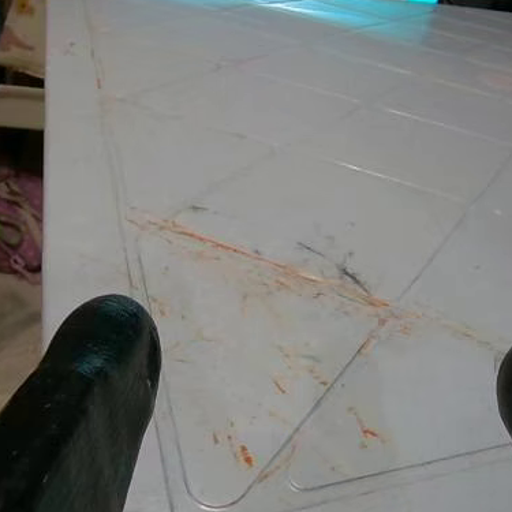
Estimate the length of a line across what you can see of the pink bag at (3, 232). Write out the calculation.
True size ~ 21.7 cm
Opposite edges: (1, 270), (7, 168)
Size in the image = sqrt((7 - 1)**2 + (270 - 168)**2) = 102 px
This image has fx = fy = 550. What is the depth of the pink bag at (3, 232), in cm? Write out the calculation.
Distance from the camera = focal length * true size / size in the image = 550 * 21.7 / 102 = 117.0 cm
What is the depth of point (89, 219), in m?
0.24
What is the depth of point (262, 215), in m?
0.26
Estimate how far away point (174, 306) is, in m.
0.20
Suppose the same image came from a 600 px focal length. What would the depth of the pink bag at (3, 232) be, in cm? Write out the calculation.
Distance from the camera = focal length * true size / size in the image = 600 * 21.7 / 102 = 127.6 cm
